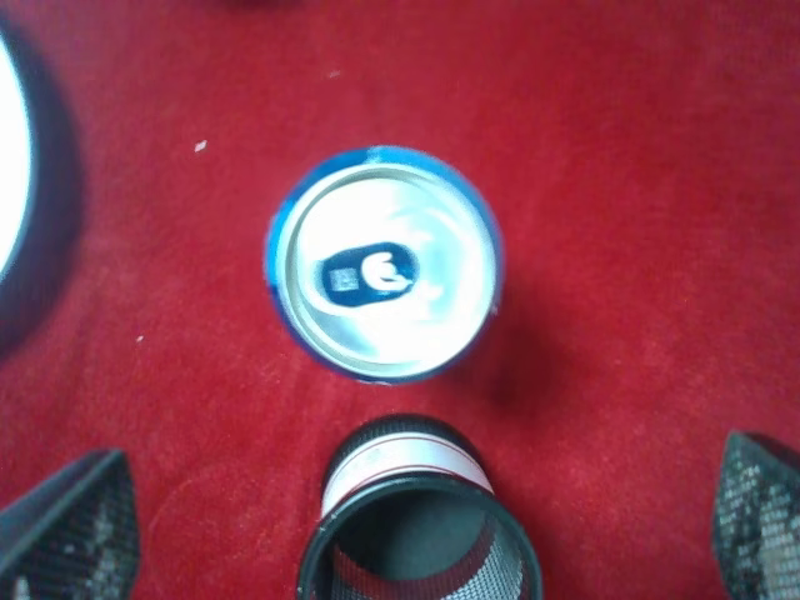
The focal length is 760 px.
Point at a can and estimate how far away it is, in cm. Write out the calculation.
Pixel: (384, 256)
Opposite edges: (302, 179), (468, 346)
Span in pixels = √((468 - 302)² + (346 - 179)²) = 235 px
Physical span ≈ 6.1 cm
Distance from the camera = focal length × physical span / span in pixels = 760 × 6.1 / 235 = 19.7 cm
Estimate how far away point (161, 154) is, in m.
0.346
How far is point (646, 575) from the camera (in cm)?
38.4
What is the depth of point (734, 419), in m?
0.378
